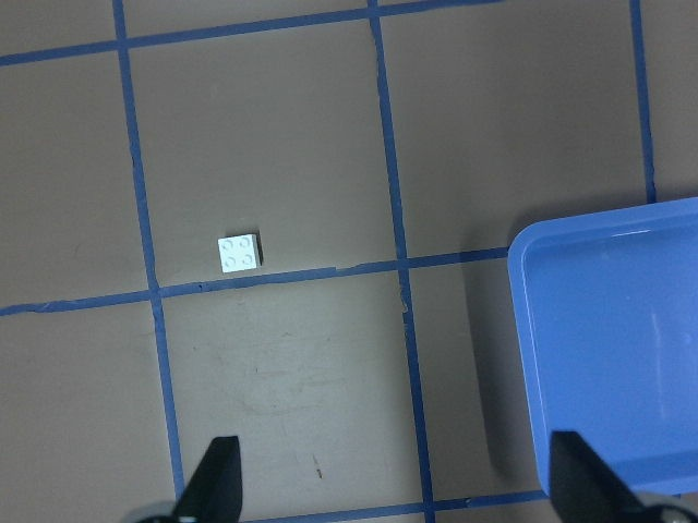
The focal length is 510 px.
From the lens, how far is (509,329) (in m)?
0.486

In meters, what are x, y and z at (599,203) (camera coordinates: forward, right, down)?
(0.479, 0.234, -0.057)

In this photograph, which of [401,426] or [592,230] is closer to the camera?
[592,230]

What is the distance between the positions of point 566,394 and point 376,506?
0.214 metres

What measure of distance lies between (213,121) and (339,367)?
26.7 centimetres

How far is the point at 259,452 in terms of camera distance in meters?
0.496

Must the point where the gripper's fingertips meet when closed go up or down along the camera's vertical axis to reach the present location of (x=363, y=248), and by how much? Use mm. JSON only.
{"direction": "up", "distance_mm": 72}

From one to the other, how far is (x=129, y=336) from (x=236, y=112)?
24.0cm

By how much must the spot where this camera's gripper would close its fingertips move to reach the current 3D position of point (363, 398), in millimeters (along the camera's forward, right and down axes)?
(332, -1, 74)

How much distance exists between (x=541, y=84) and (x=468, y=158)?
0.318ft

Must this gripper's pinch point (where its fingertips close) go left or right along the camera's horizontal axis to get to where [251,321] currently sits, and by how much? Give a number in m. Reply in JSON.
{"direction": "left", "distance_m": 0.110}

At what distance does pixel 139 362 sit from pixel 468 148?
0.380 meters

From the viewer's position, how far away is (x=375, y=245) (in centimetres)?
48.6

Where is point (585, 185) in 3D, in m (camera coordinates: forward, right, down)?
(0.479, 0.221, -0.074)

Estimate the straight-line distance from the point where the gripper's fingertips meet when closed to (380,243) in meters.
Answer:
0.335

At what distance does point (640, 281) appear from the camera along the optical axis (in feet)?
1.575

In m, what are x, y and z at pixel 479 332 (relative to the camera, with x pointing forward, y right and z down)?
(0.486, 0.122, 0.067)

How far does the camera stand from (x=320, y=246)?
0.487 meters

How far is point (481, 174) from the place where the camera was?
481mm

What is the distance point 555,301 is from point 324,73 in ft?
1.014

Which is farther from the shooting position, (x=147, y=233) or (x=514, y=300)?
(x=147, y=233)

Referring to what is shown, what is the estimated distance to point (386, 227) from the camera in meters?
0.485

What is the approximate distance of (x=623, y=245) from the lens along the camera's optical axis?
47.9 centimetres

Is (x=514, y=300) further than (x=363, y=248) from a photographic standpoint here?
No

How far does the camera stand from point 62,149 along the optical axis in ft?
1.600
